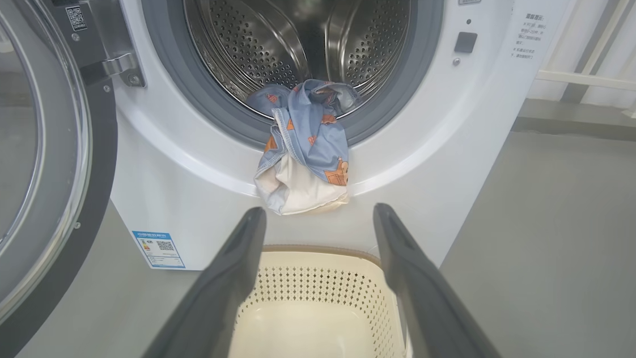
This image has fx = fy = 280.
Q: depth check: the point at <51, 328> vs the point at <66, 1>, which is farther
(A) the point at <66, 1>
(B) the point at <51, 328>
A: B
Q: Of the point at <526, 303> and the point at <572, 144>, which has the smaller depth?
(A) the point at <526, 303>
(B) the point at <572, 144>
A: A
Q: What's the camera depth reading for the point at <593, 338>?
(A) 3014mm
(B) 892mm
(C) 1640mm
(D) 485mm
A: D
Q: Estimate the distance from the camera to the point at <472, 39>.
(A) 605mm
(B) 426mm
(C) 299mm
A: C
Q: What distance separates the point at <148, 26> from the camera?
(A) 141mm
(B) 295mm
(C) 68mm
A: B
